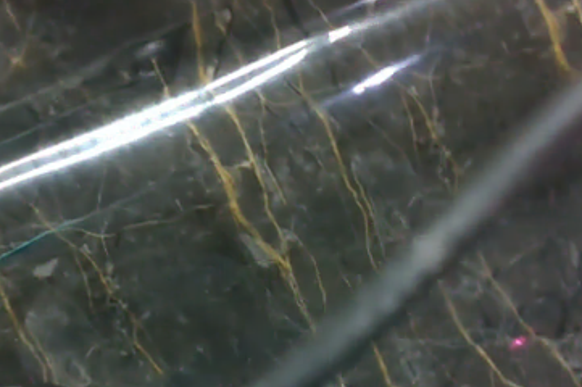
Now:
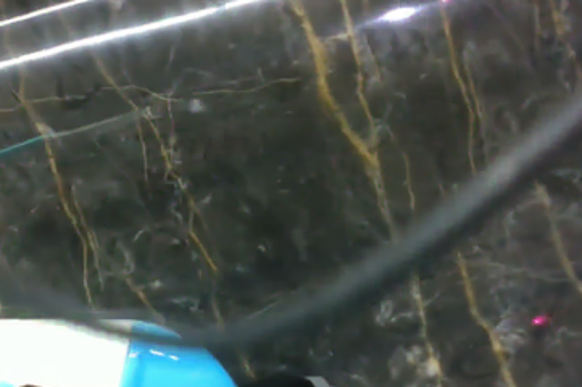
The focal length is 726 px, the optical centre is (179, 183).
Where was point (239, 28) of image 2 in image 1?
[155, 166]
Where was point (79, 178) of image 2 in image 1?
[31, 311]
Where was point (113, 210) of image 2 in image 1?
[65, 334]
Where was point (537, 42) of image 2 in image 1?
[416, 148]
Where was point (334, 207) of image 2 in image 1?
[257, 308]
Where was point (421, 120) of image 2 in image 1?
[323, 226]
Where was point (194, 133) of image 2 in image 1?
[127, 260]
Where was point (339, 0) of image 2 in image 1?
[239, 133]
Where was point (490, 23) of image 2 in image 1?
[373, 136]
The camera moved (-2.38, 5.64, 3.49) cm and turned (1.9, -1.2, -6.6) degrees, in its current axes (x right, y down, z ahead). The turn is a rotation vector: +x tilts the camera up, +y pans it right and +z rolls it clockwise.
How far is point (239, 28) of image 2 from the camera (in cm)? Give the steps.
In image 1: (155, 166)
Lens distortion: small
Without the rotation = (155, 166) rotated by (-1.9, 1.2, 6.6) degrees = (171, 188)
Disparity in y = 188 - 28 = 160 px
Pixels from centre = 188 - 183 = 5 px
Depth = (focal length * move down - pixels from centre * move ahead) / disparity = (726 * 5.64 - 5 * 3.49) / 160 = (4094.64 - 17.45) / 160 = 4077.19 / 160 = 25.5 cm
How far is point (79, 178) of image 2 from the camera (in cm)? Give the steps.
In image 1: (31, 311)
Lens distortion: small
Without the rotation = (31, 311) rotated by (-1.9, 1.2, 6.6) degrees = (31, 318)
Disparity in y = 318 - 178 = 140 px
Pixels from centre = 318 - 183 = 135 px
Depth = (focal length * move down - pixels from centre * move ahead) / disparity = (726 * 5.64 - 135 * 3.49) / 140 = (4094.64 - 471.15) / 140 = 3623.49 / 140 = 25.9 cm
